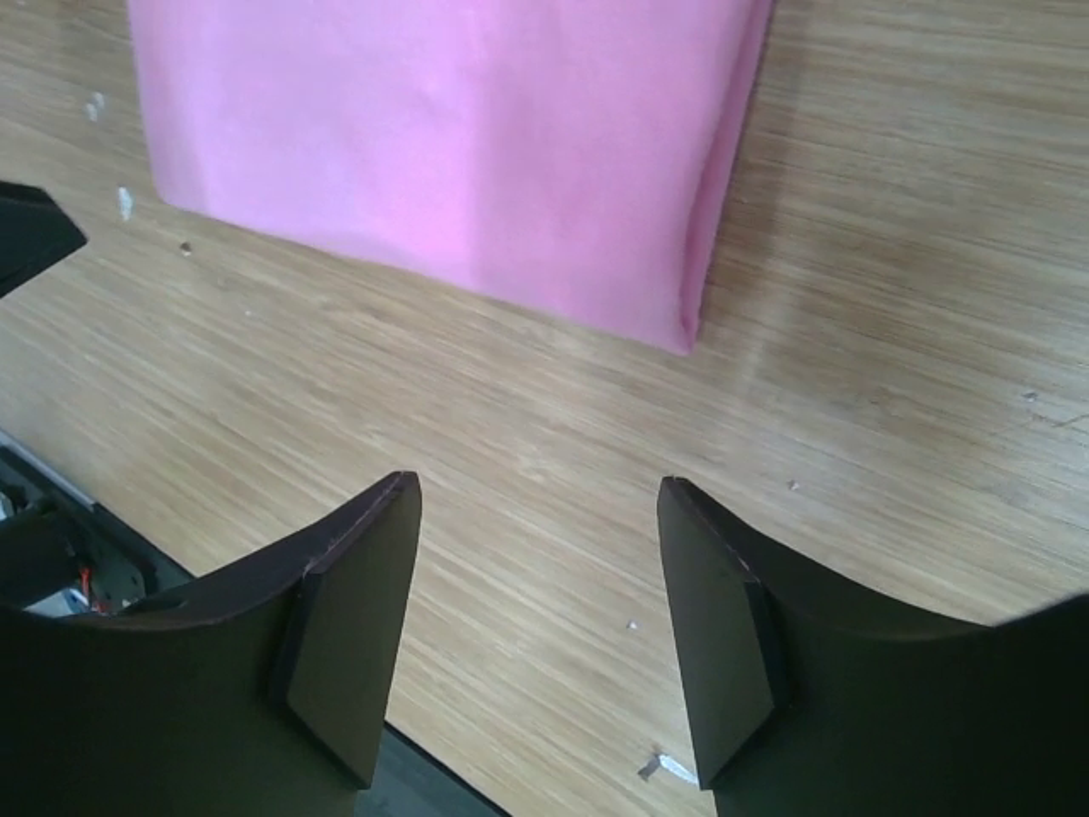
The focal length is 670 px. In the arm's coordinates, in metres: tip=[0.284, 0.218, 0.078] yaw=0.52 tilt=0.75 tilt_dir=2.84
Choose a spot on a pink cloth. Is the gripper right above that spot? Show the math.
Pink cloth: at (523, 152)
Spot straight below the gripper: (653, 406)
Gap right in the image ≈ -0.025 m
Gap up in the image ≈ 0.071 m
Image right, in the arm's axes = (cos(yaw), sin(yaw)) = (cos(0.52), sin(0.52)) = (0.868, 0.497)
Image up, in the arm's axes = (-sin(yaw), cos(yaw)) = (-0.497, 0.868)
Move = gap right · image right + gap up · image up = -0.025 · (0.868, 0.497) + 0.071 · (-0.497, 0.868) = (-0.057, 0.049) m
Goal = tip + move = (0.284, 0.218) + (-0.057, 0.049) = (0.227, 0.267) m
Distance to move = √((-0.057)² + 0.049²) = 0.075 m
Lined up (within 0.02 m)? 0.075 ≥ 0.02, so no
